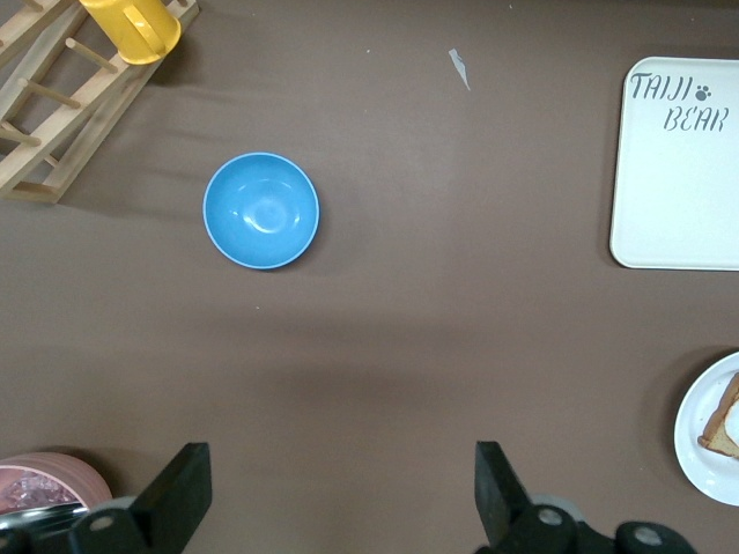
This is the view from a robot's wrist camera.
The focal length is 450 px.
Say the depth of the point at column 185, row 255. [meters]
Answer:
0.573 meters
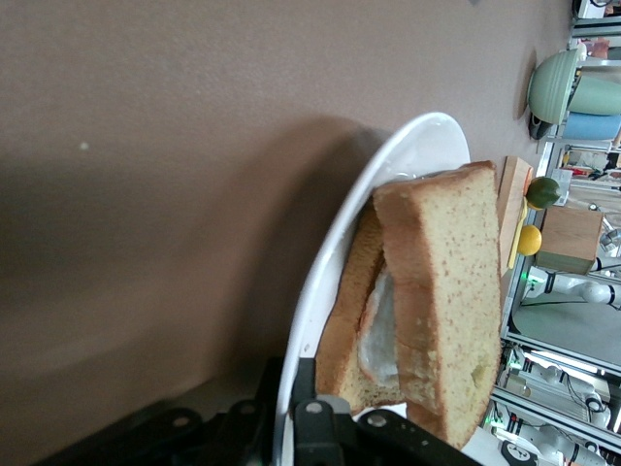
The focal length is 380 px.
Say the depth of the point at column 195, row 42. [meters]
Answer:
0.098 meters
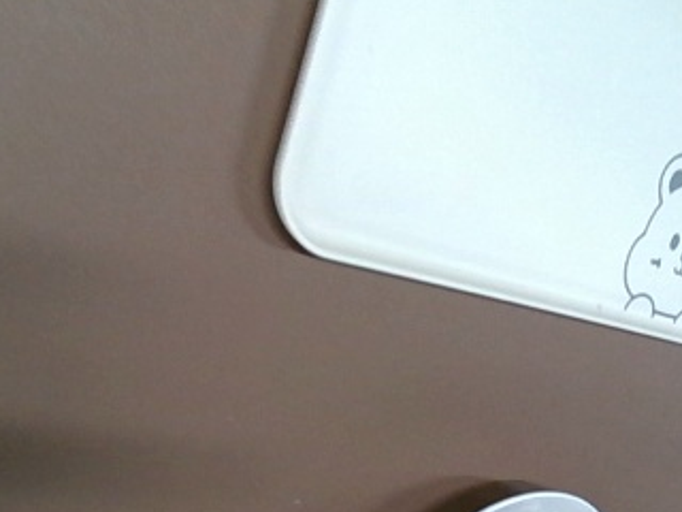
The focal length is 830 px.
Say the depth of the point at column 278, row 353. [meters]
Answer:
0.369 meters
